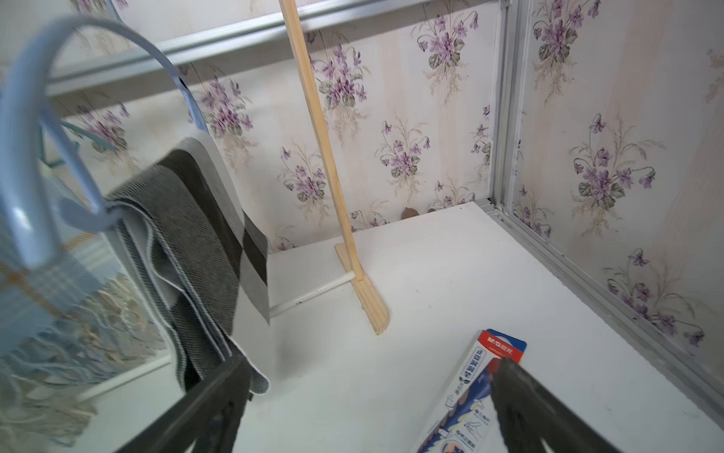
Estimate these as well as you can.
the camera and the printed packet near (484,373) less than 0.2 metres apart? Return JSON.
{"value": false}
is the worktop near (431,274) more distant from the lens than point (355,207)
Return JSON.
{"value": false}
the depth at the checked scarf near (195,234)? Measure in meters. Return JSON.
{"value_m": 0.22}
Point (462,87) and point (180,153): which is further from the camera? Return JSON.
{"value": "point (462,87)"}
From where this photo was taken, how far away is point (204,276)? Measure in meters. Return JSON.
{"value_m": 0.21}
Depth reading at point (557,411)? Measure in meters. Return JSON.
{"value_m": 0.07}
